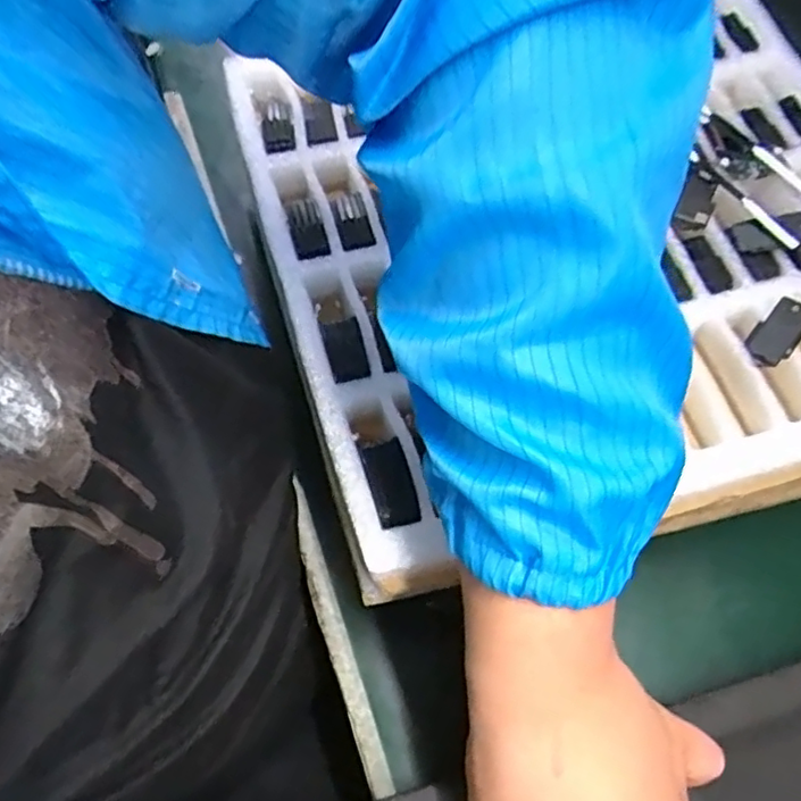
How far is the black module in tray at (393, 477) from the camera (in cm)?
30.7
